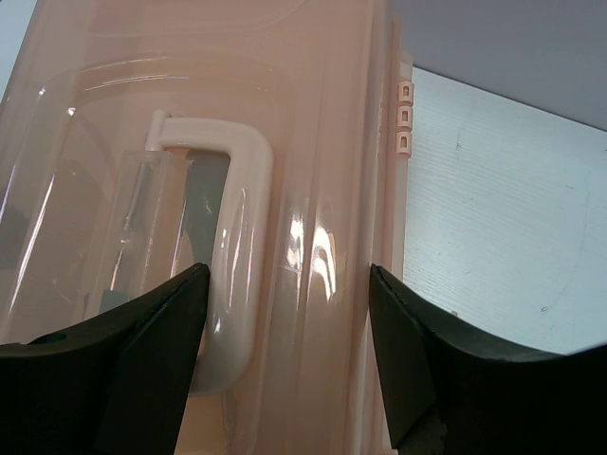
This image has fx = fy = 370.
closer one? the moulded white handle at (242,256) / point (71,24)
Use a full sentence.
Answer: Of point (71,24) and the moulded white handle at (242,256), the one nearer the lens is the moulded white handle at (242,256).
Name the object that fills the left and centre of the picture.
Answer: a translucent pinkish plastic case
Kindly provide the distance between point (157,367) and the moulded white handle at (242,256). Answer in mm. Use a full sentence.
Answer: The moulded white handle at (242,256) lies at a distance from point (157,367) of about 58mm.
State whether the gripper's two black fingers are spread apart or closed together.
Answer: spread apart
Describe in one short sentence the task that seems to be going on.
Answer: The gripper seems to be reaching in to grasp part of a plastic case.
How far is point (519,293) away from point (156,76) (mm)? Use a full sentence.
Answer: The real-world distance between point (519,293) and point (156,76) is approximately 321mm.
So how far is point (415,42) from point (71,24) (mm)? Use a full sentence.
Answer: distance from point (415,42) to point (71,24) is roughly 299mm
